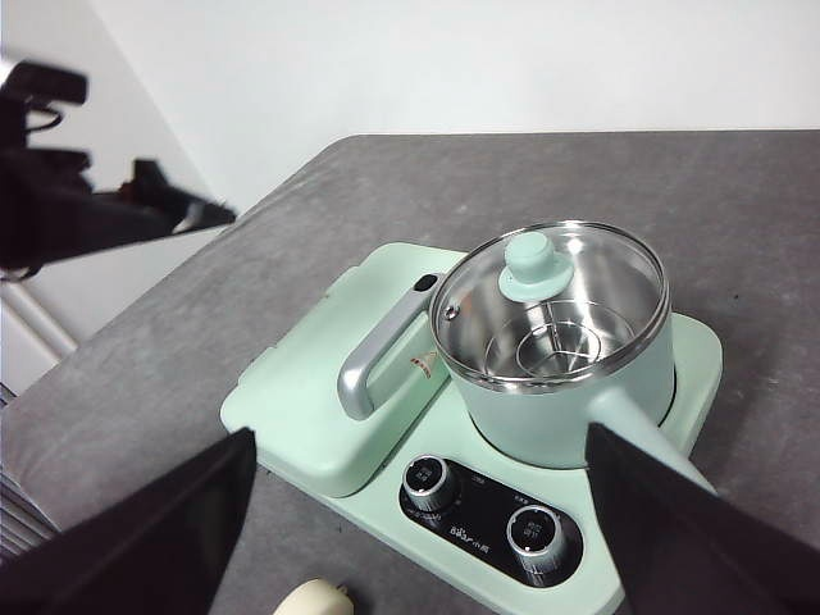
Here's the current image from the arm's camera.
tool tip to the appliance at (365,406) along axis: 10.6 inches
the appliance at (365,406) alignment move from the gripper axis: left: 1.6 inches / down: 6.1 inches
